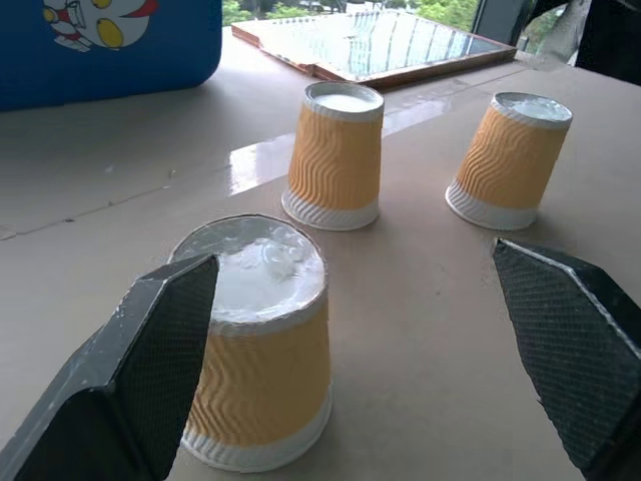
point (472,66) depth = 64 centimetres
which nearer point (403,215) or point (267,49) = point (403,215)
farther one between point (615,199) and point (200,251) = point (615,199)
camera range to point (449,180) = 35 centimetres
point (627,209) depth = 34 centimetres
